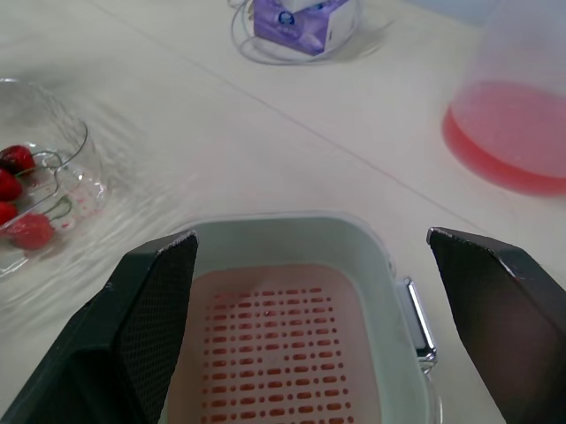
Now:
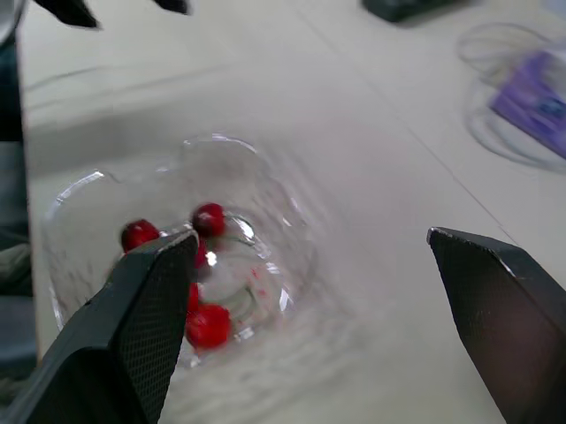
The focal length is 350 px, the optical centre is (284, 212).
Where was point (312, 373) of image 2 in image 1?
[132, 237]
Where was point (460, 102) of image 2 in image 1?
[233, 35]
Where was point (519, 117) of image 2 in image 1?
[274, 34]
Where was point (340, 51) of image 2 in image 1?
[126, 17]
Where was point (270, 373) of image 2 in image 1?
[95, 248]
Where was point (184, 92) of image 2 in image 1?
out of view
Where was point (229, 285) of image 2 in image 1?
[49, 204]
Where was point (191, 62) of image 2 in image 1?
out of view
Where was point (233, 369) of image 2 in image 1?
[62, 256]
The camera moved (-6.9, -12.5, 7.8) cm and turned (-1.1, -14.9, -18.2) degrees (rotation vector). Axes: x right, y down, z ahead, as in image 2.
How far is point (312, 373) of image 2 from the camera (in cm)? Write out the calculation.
In image 1: (132, 237)
Lens distortion: small
With the camera's turn undone = (132, 237) rotated by (1.1, 14.9, 18.2) degrees = (231, 197)
Parallax in y = 197 - 373 = -176 px
Pixels from centre = 197 - 212 = -15 px
Depth = (focal length × move down - pixels from centre × move ahead) / parallax = (350 × (-12.5) - (-15) × 7.8) / (-176) = (-4375 - (-117)) / (-176) = -4258 / (-176) = 24.2 cm
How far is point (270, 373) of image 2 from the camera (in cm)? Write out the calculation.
In image 1: (95, 248)
Lens distortion: small
With the camera's turn undone = (95, 248) rotated by (1.1, 14.9, 18.2) degrees = (198, 197)
Parallax in y = 197 - 373 = -176 px
Pixels from centre = 197 - 212 = -15 px
Depth = (focal length × move down - pixels from centre × move ahead) / parallax = (350 × (-12.5) - (-15) × 7.8) / (-176) = (-4375 - (-117)) / (-176) = -4258 / (-176) = 24.2 cm
